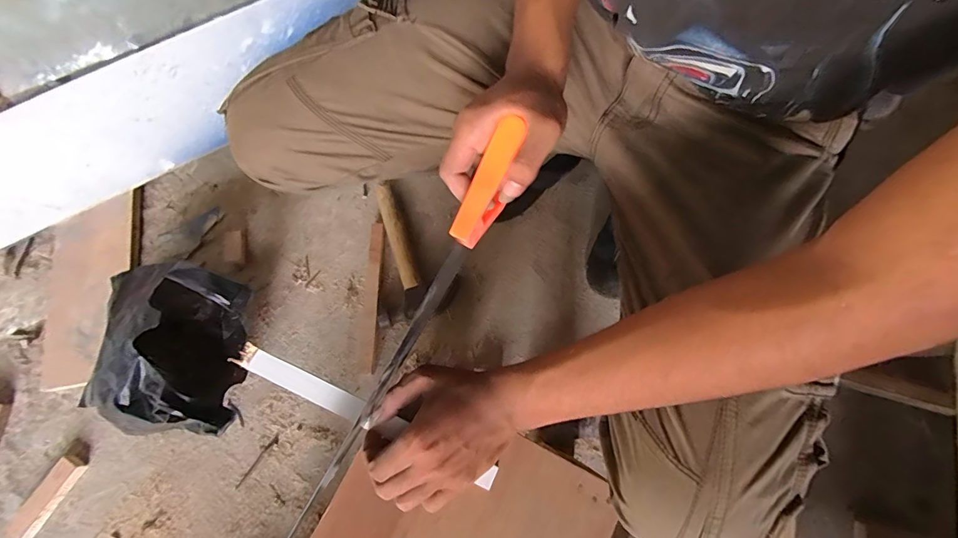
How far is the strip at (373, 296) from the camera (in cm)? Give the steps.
Opposite edges: (377, 219), (366, 374)
Real size ≈ 22.7 cm
Size in the image = √((377 - 366)² + (374 - 219)²) = 155 px
Focal length ≈ 430 px
Depth = focal length × real size / size in the image = 430 × 22.7 / 155 = 63.0 cm
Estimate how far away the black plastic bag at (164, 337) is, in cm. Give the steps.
Opposite edges: (162, 262), (162, 432)
Real size ≈ 21.2 cm
Size in the image = 432 - 262 = 170 px
Depth = focal length × real size / size in the image = 430 × 21.2 / 170 = 53.6 cm
